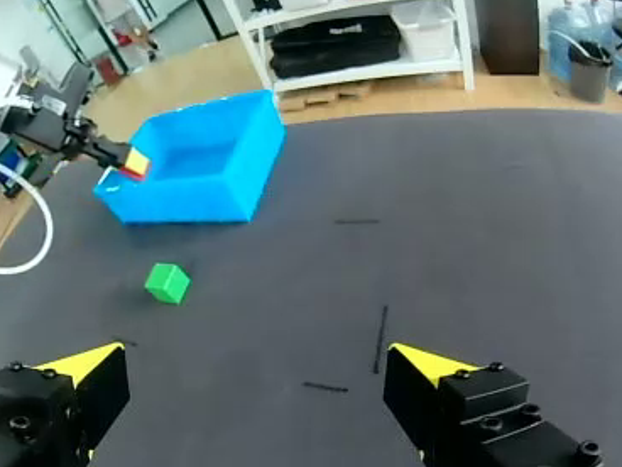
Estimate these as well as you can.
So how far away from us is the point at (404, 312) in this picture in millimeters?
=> 280 mm
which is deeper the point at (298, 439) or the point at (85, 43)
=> The point at (85, 43)
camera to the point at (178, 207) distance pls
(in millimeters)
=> 400 mm
